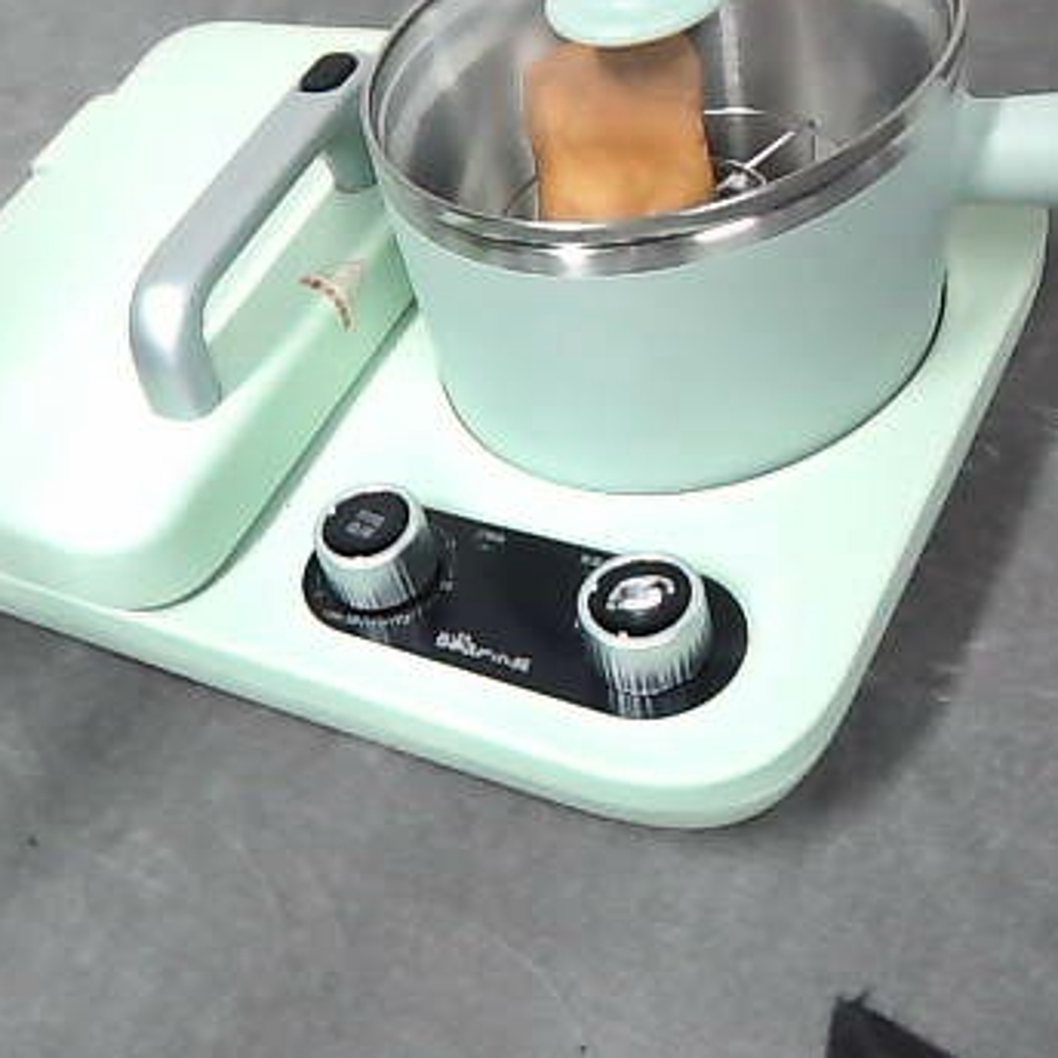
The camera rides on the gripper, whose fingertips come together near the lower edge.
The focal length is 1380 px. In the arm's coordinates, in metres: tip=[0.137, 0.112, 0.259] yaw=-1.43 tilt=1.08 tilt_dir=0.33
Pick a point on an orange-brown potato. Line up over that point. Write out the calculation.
Orange-brown potato: at (613, 127)
Where the gripper would land: below the picture
Offset right in the picture ≈ 0.036 m
Offset up in the picture ≈ 0.300 m
Picture right, in the arm's axes = (cos(yaw), sin(yaw)) = (cos(-1.43), sin(-1.43)) = (0.140, -0.990)
Picture up, in the arm's axes = (-sin(yaw), cos(yaw)) = (0.990, 0.140)
Move = offset right × picture right + offset up × picture up = 0.036 × (0.140, -0.990) + 0.300 × (0.990, 0.140) = (0.302, 0.006) m
Goal = tip + move = (0.137, 0.112) + (0.302, 0.006) = (0.439, 0.118) m
Distance to move = √(0.302² + 0.006²) = 0.302 m
Lined up already (within 0.02 m)? 0.302 ≥ 0.02, so no
